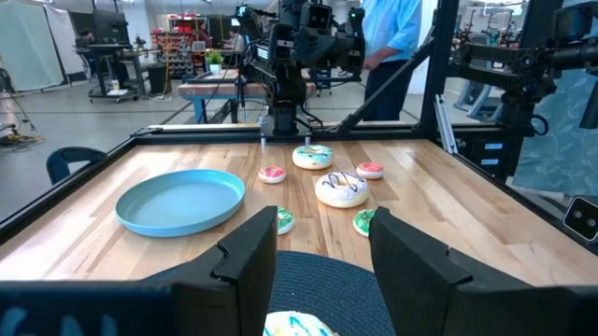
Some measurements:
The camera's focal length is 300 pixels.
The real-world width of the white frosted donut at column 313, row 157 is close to 3.2 inches.
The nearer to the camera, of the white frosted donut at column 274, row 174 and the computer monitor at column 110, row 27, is the white frosted donut.
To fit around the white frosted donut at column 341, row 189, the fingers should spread 3.1 inches.
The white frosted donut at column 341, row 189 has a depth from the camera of 18.1 inches.
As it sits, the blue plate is 0.9 inches tall.
